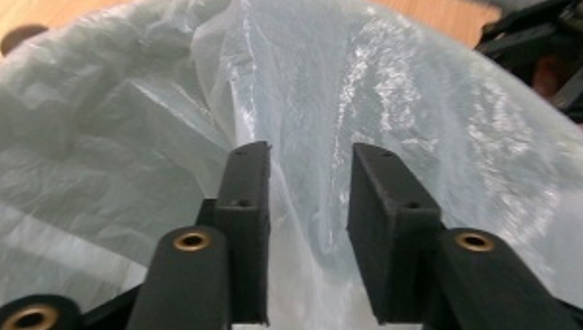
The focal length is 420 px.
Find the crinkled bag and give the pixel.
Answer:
(456, 141)

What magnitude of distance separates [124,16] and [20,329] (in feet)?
0.401

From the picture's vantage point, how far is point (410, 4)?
0.476m

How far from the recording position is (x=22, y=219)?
0.139 meters

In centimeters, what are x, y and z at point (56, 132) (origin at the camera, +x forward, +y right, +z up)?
(14.7, -8.3, 1.2)

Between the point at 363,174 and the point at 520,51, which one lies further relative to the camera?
the point at 520,51

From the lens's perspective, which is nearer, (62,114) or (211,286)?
(211,286)

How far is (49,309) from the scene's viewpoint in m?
0.060

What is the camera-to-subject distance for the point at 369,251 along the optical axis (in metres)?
0.090

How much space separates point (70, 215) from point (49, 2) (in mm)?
367

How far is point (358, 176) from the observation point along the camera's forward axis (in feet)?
0.330

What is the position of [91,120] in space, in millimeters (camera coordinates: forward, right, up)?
(154, -74, 16)

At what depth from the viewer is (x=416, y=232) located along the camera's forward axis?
0.078 metres

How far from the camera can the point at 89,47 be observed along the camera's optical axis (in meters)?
0.147

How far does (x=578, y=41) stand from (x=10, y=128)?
11.68 inches

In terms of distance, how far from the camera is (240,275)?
7.8 centimetres

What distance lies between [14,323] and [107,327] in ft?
0.042
